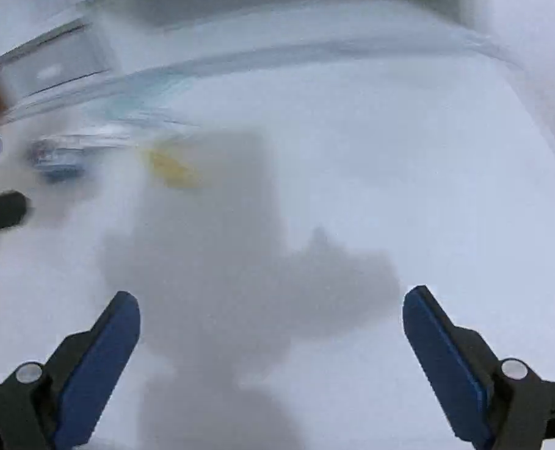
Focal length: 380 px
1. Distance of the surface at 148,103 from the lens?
38.7 centimeters
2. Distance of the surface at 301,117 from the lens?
30.4 centimeters
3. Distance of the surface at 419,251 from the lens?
19.8 centimeters
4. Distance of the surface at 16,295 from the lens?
23.9 centimeters
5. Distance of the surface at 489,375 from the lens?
7.1 centimeters
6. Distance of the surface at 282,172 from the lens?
26.5 centimeters
